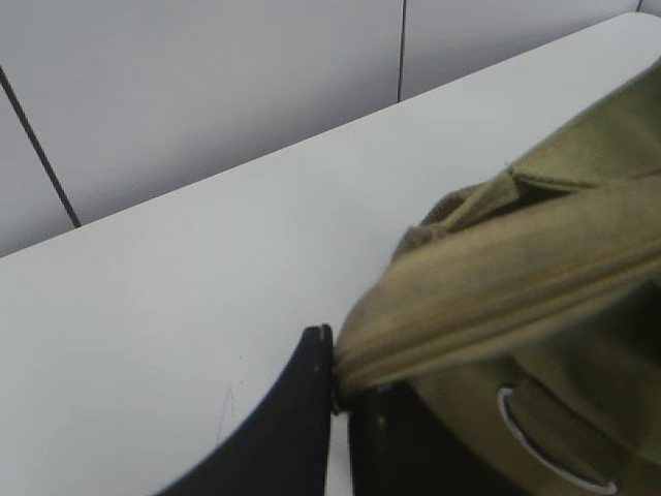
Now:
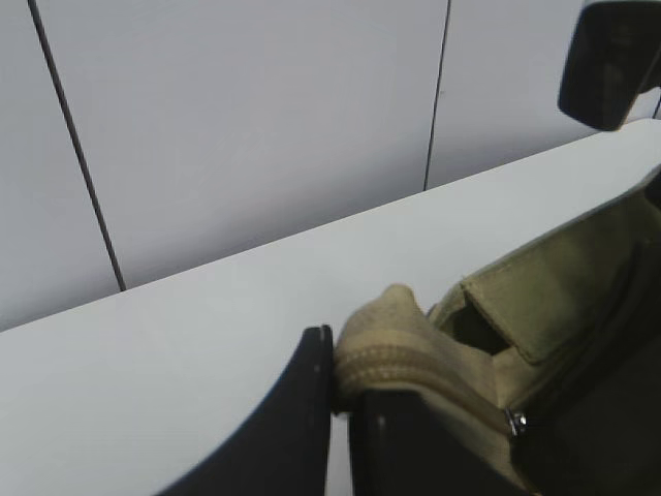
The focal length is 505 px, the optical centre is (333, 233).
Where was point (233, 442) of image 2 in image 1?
on the gripper
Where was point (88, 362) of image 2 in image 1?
[38, 302]
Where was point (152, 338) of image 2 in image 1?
[108, 273]
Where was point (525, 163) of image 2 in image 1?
[508, 65]
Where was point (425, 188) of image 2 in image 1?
[401, 99]
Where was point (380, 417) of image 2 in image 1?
on the gripper
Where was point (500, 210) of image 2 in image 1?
[482, 116]
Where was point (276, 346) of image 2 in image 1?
[244, 274]
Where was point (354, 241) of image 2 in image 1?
[326, 158]
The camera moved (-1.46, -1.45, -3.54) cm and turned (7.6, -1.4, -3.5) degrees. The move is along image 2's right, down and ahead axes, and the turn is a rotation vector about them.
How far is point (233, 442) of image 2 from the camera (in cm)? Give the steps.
Same point in image 1: it moves with the camera, so can't triangulate
Depth ~ 7.3 cm
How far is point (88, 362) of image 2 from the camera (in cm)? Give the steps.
Same point in image 1: (38, 302)
Lens distortion: small
With the camera's turn undone = (38, 302) rotated by (-7.6, 1.4, 3.5) degrees = (42, 352)
Parallax in x = 42 - 88 = -46 px
Pixels from centre = 42 - 333 = -291 px
Depth = (focal length * move right - pixels from centre * move ahead) / parallax = (505 * (-1.46) - (-291) * (-3.54)) / (-46) = (-737.3 - 1030.14) / (-46) = -1767.44 / (-46) = 38.4 cm
